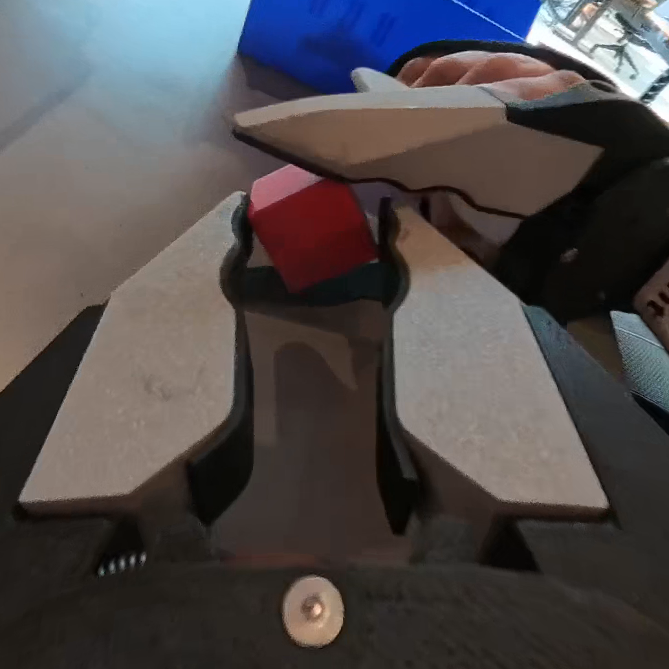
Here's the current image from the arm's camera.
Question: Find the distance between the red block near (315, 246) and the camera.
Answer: roughly 12.6 cm

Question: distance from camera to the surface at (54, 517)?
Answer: roughly 6.6 cm

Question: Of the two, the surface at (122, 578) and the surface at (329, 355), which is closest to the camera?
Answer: the surface at (122, 578)

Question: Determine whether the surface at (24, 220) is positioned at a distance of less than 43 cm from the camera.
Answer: yes

